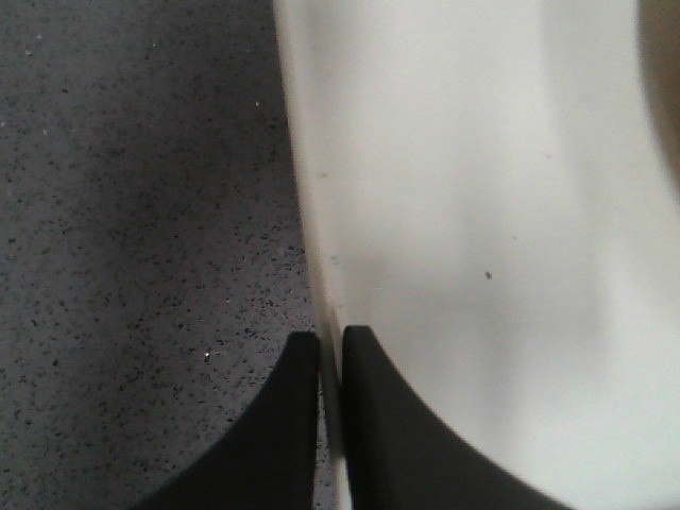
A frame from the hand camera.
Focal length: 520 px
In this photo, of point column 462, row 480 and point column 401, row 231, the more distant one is point column 401, row 231.
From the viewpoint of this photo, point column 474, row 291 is 0.138 m away.
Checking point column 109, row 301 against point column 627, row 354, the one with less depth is point column 627, row 354.
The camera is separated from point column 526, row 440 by 0.129 m.
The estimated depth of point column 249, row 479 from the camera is 0.063 m.
